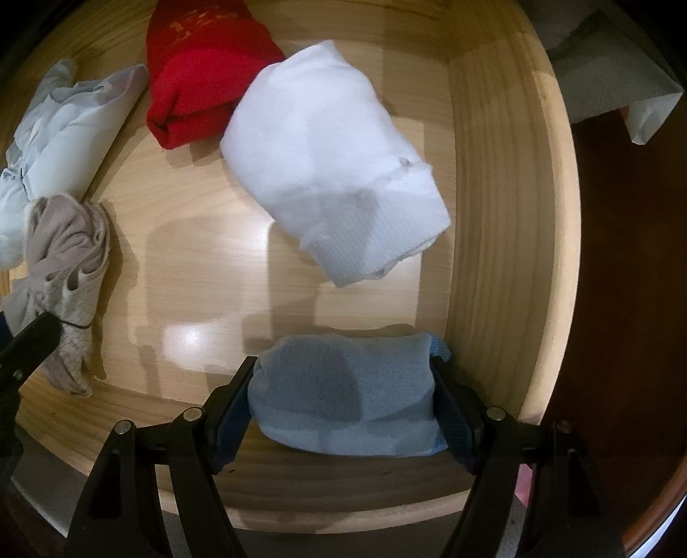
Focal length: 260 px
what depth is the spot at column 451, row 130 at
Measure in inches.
5.1 in.

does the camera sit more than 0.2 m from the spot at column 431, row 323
Nope.

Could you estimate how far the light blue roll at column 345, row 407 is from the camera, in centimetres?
9.0 cm.

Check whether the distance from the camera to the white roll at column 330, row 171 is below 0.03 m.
Nope.

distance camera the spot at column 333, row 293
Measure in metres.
0.136 m.

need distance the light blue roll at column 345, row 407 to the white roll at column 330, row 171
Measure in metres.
0.082 m.

